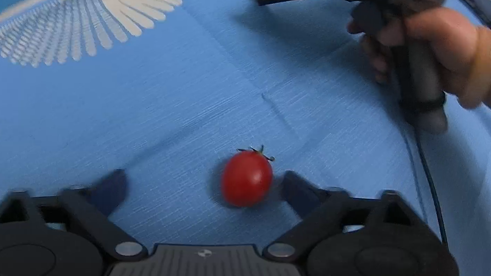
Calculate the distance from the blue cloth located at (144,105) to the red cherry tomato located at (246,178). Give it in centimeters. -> They're about 8.7cm apart.
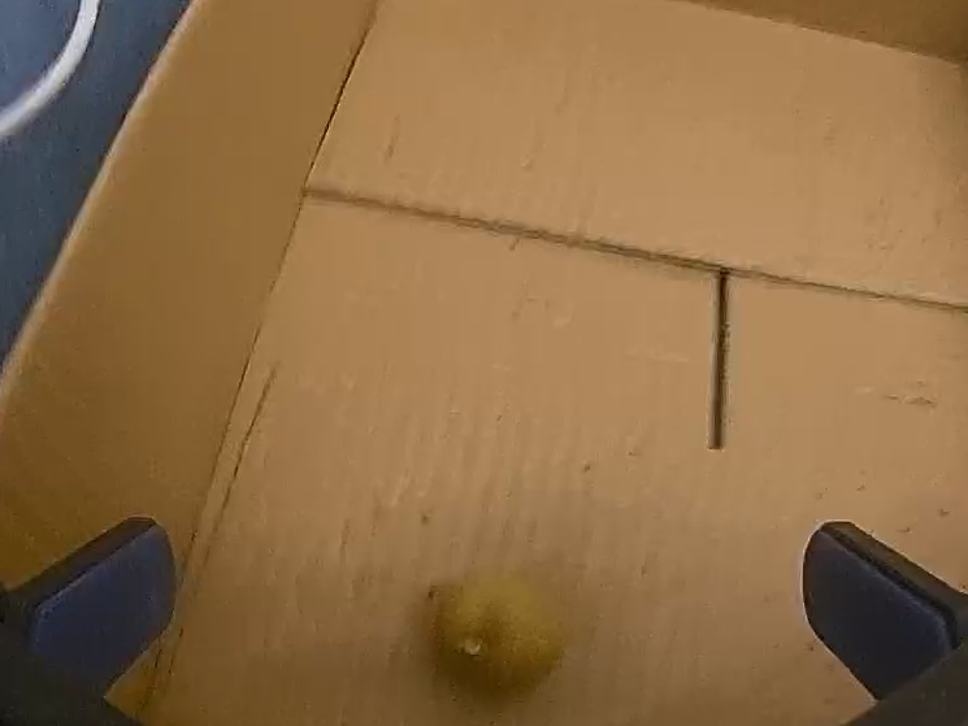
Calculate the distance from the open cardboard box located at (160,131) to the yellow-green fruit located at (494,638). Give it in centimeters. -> They're about 13.9cm apart.
